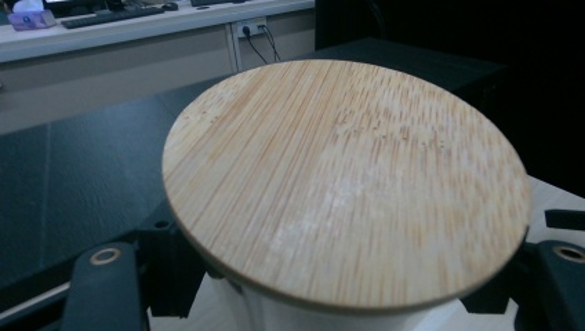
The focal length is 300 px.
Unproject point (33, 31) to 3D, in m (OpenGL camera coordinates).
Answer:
(-1.142, 0.596, -1.313)

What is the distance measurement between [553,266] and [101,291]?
0.101m

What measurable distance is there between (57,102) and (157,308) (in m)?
1.637

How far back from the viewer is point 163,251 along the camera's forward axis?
0.081 metres

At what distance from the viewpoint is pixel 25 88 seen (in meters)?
1.254

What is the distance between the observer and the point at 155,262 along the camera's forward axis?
8.3cm

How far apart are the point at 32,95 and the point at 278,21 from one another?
1192mm

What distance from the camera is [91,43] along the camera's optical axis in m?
1.277

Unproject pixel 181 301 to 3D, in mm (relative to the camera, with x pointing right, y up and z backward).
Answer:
(-32, -39, -86)

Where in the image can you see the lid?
[345, 181]

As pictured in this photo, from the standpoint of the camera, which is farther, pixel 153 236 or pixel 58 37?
pixel 58 37

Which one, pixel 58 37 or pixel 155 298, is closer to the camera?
pixel 155 298

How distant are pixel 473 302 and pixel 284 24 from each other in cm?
175.9

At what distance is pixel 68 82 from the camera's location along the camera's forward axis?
131.2 centimetres

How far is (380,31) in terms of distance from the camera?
1362mm

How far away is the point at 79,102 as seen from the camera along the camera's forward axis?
1369mm

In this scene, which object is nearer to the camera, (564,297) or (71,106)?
(564,297)

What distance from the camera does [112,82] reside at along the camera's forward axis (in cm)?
139.1
